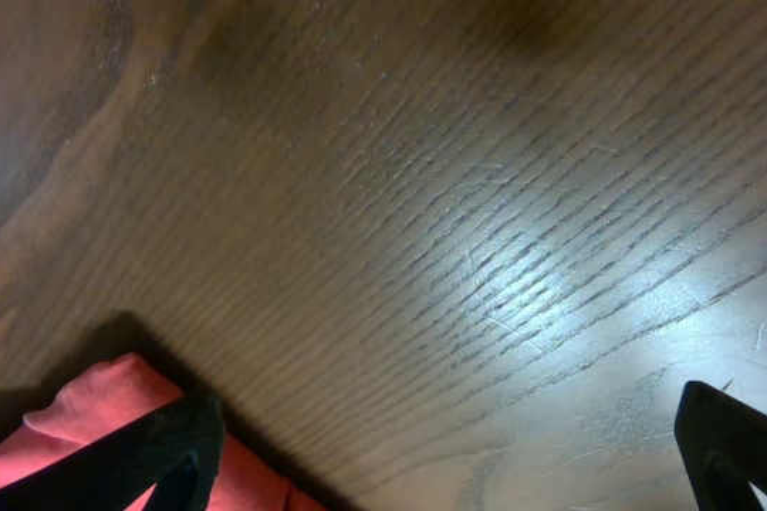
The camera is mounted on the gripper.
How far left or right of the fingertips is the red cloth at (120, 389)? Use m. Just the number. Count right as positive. -0.136
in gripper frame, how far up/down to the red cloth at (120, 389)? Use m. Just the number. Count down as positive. 0.059
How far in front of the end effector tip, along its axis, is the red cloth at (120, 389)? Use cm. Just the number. 7.6
